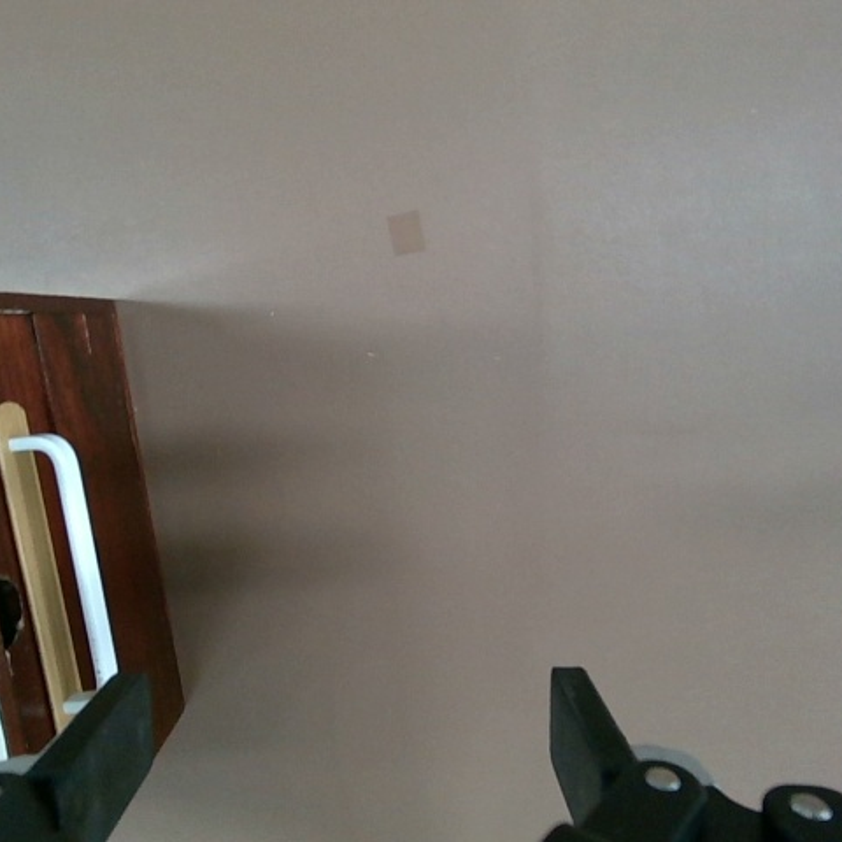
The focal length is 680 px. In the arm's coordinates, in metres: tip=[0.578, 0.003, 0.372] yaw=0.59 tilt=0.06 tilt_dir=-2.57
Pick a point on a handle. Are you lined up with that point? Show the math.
Handle: pixel (78, 562)
Going straight down, the gripper lands at: (406, 419)
Offset right in the picture ≈ -0.186 m
Offset up in the picture ≈ -0.060 m
Picture right, in the arm's axes = (cos(yaw), sin(yaw)) = (cos(0.59), sin(0.59)) = (0.831, 0.556)
Picture up, in the arm's axes = (-sin(yaw), cos(yaw)) = (-0.556, 0.831)
Move = offset right * picture right + offset up * picture up = -0.186 * (0.831, 0.556) + (-0.060) * (-0.556, 0.831) = (-0.121, -0.153) m
Goal = tip + move = (0.578, 0.003) + (-0.121, -0.153) = (0.457, -0.150) m
Distance to move = sqrt((-0.121)^2 + (-0.153)^2) = 0.195 m
Lined up (within 0.02 m)? 0.195 >= 0.02, so no
